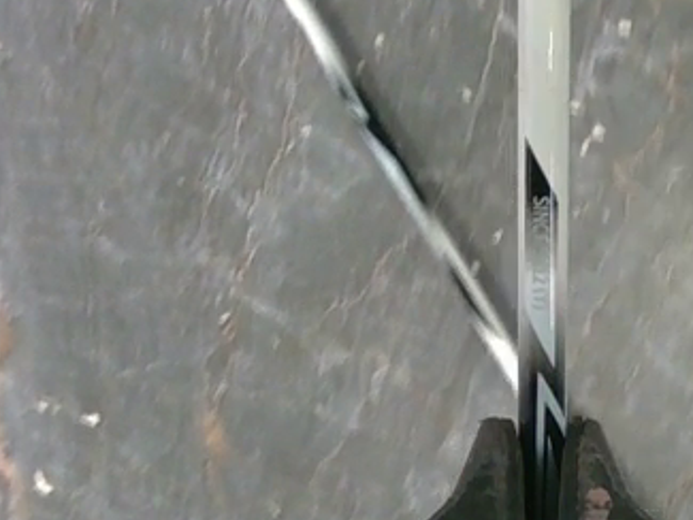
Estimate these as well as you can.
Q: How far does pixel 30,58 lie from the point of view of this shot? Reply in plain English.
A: In camera coordinates, pixel 30,58 has a depth of 365 mm.
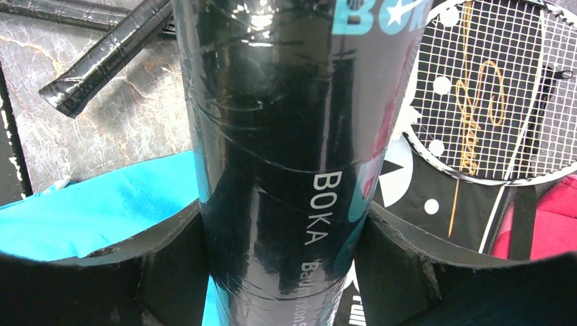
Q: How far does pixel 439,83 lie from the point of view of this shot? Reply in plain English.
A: In camera coordinates, pixel 439,83 has a depth of 305 mm.
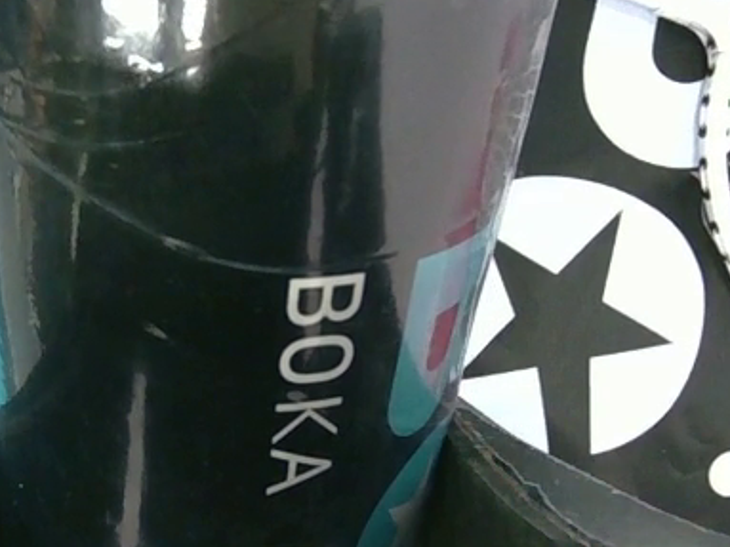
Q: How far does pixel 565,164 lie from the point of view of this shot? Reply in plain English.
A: In camera coordinates, pixel 565,164 has a depth of 282 mm.
